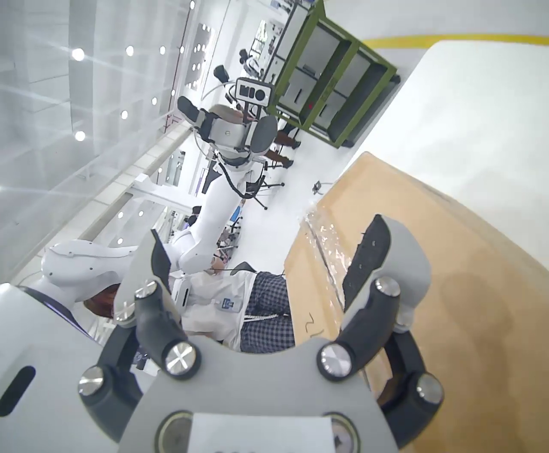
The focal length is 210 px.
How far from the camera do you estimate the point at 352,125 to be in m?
1.53

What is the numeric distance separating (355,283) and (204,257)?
0.52 metres

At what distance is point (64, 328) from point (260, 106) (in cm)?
52.6

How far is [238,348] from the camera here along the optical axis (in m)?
0.95

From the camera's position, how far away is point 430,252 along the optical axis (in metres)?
0.14

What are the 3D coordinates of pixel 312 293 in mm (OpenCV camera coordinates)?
(62, 100, 265)

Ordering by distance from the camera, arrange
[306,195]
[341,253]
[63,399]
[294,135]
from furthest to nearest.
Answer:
[294,135] > [306,195] > [63,399] > [341,253]

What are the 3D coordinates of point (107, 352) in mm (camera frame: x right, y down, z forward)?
(-55, 48, 68)

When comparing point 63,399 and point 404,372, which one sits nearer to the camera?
point 404,372

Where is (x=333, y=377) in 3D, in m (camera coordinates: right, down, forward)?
(0.018, 0.042, 0.050)

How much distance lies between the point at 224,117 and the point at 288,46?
66.18 inches

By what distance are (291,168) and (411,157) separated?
245.6 cm

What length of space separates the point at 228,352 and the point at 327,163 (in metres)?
2.03

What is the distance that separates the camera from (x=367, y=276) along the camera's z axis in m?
0.08

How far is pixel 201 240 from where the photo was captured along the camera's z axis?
0.53 metres

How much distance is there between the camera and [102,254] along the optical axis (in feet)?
1.50

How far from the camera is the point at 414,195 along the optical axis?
0.546ft

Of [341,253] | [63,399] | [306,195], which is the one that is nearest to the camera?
[341,253]

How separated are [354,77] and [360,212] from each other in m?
1.87

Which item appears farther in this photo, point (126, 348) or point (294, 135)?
point (294, 135)

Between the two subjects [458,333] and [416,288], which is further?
[458,333]

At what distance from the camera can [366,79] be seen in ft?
4.92

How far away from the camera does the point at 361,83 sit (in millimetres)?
1546
